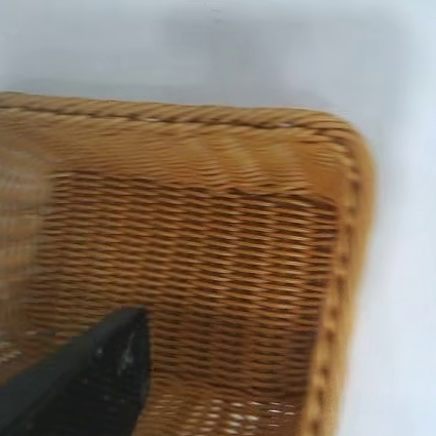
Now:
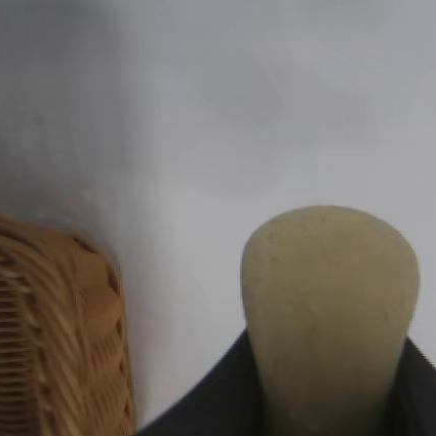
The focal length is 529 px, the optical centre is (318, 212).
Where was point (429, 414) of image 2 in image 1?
on the gripper
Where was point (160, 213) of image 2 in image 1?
[394, 163]
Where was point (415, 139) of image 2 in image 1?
out of view
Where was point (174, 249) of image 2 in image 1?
[400, 196]
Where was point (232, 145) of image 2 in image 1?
out of view
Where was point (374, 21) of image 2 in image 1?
out of view
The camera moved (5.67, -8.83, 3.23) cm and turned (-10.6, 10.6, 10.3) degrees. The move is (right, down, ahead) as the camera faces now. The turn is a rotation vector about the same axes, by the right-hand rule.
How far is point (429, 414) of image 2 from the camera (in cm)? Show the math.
Same point in image 1: it moves with the camera, so can't triangulate
Depth by eye ≈ 7.8 cm
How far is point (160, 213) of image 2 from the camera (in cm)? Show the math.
Same point in image 1: (394, 163)
Lens distortion: small
Corrected for the turn = (394, 163) rotated by (10.6, -10.6, -10.3) degrees = (278, 58)
Parallax in y = 58 − 213 = -155 px
Pixels from centre = 58 − 212 = -154 px
Depth = (focal length × move down − pixels from centre × move ahead) / parallax = (529 × (-8.83) − (-154) × 3.23) / (-155) = (-4671.07 − (-497.42)) / (-155) = -4173.65 / (-155) = 26.9 cm
